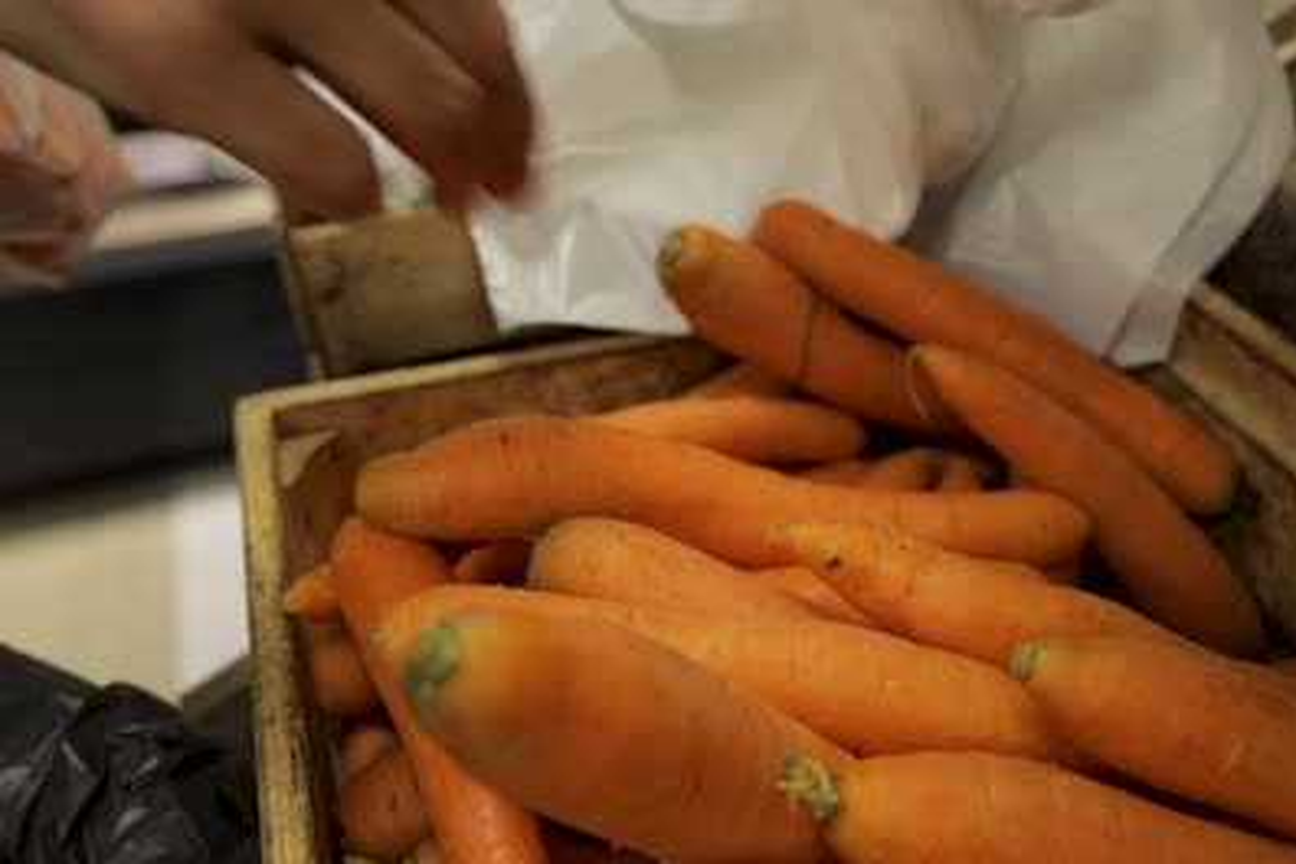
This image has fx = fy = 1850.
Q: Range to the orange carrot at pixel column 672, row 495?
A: 49.9 centimeters.
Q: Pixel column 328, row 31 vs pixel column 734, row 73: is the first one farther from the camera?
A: Nope.
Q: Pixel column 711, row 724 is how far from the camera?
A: 37.5 centimeters.
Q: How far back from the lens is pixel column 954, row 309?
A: 56.9 centimeters.
